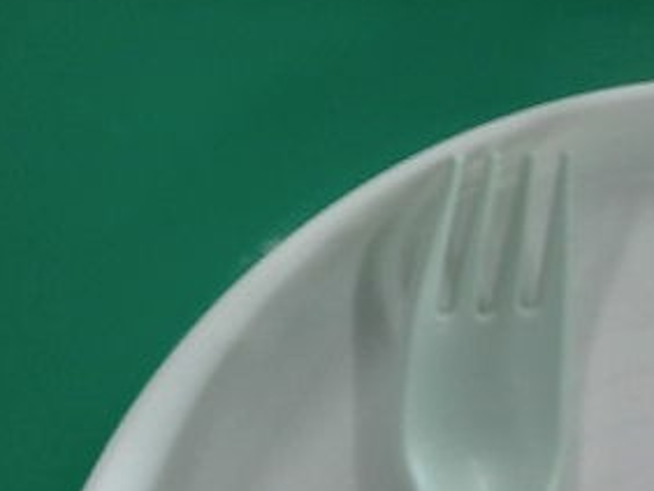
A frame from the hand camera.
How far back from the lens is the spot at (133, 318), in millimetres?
Close to 162 mm.
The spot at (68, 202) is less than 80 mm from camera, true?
No.
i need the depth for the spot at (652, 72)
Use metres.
Estimated at 0.157 m.
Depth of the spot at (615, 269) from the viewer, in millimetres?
About 154 mm.
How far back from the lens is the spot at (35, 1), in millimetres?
Maybe 155 mm.
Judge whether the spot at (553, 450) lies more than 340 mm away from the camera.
No.
